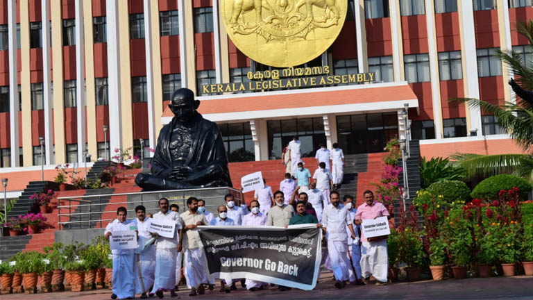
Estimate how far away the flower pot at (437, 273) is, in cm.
1304.7
